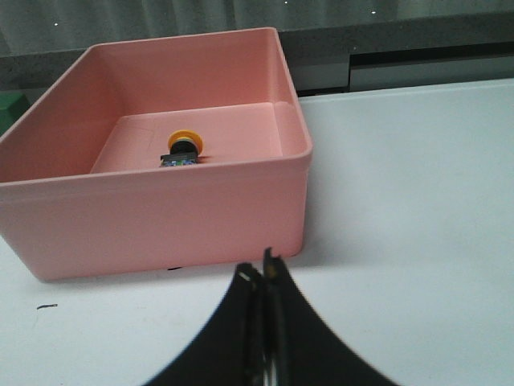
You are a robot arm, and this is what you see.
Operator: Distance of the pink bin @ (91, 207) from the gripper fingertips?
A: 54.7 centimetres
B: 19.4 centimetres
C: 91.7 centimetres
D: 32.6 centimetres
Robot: B
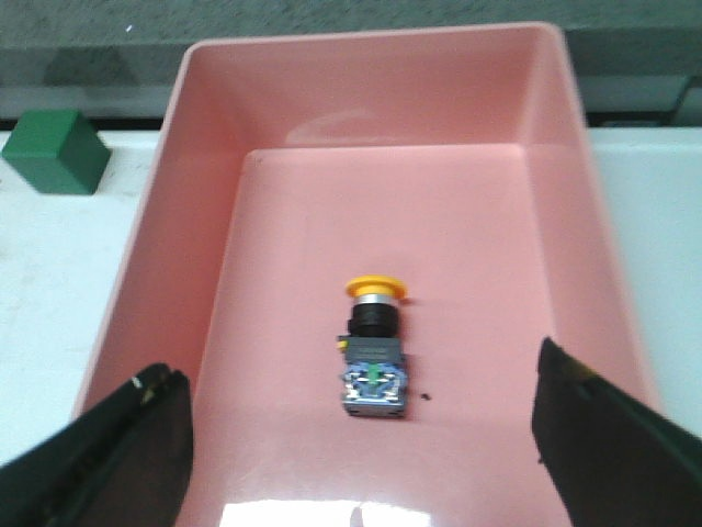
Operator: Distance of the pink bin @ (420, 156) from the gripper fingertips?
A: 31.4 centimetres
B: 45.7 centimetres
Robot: A
